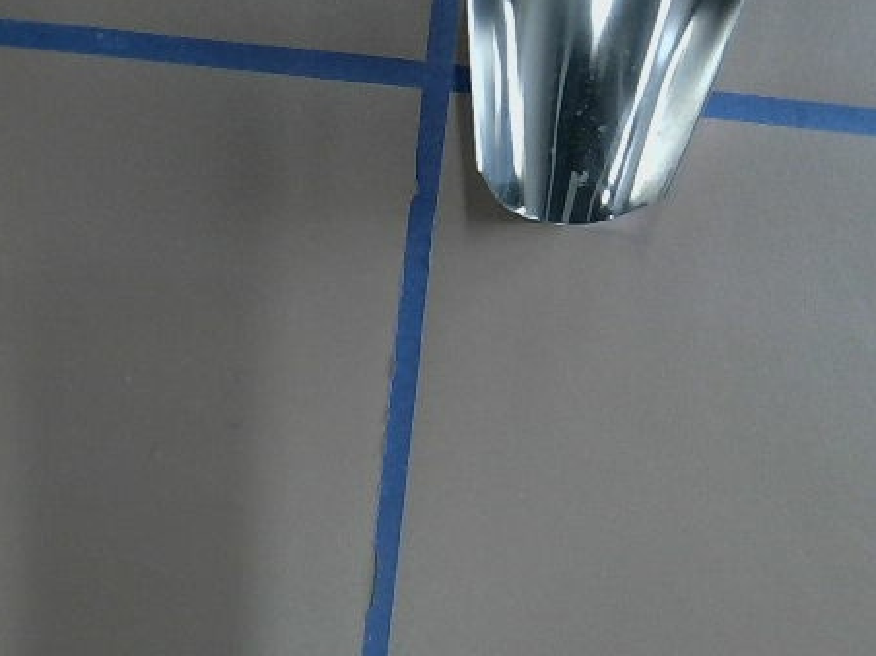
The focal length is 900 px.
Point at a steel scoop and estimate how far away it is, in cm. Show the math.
Location: (583, 84)
Opposite edges: (471, 60), (721, 60)
Apparent span = 721 - 471 = 250 px
Actual span ≈ 8.4 cm
Distance from the camera = focal length * actual span / apparent span = 900 * 8.4 / 250 = 30.2 cm
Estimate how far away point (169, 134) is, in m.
0.333
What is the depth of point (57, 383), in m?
0.339
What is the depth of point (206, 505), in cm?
34.2
